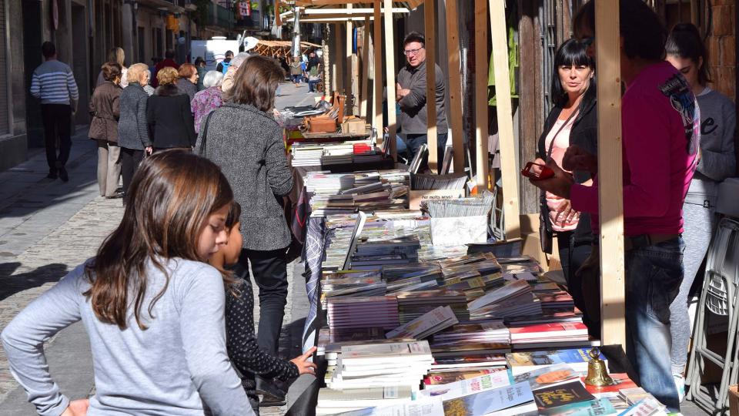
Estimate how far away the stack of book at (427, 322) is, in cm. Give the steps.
Endpoints: (386, 338), (452, 309)
True size: about 23.0 cm
Apparent size = sqrt((452 - 386)^2 + (338 - 309)^2) = 72 px
Focal length: about 980 px
Distance from the camera = focal length * true size / apparent size = 980 * 23.0 / 72 = 313.1 cm
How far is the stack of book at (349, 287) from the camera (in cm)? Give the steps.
Endpoints: (320, 299), (385, 283)
True size: about 25.0 cm
Apparent size = sqrt((385 - 320)^2 + (299 - 283)^2) = 67 px
Distance from the camera = focal length * true size / apparent size = 980 * 25.0 / 67 = 365.7 cm
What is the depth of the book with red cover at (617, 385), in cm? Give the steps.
Endpoints: (584, 386), (634, 382)
True size: about 14.2 cm
Apparent size = sqrt((634 - 584)^2 + (386 - 382)^2) = 50 px
Distance from the camera = focal length * true size / apparent size = 980 * 14.2 / 50 = 278.3 cm
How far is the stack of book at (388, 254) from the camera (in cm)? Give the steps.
Endpoints: (351, 255), (419, 249)
True size: about 30.4 cm
Apparent size = sqrt((419 - 351)^2 + (255 - 249)^2) = 68 px
Distance from the camera = focal length * true size / apparent size = 980 * 30.4 / 68 = 438.1 cm
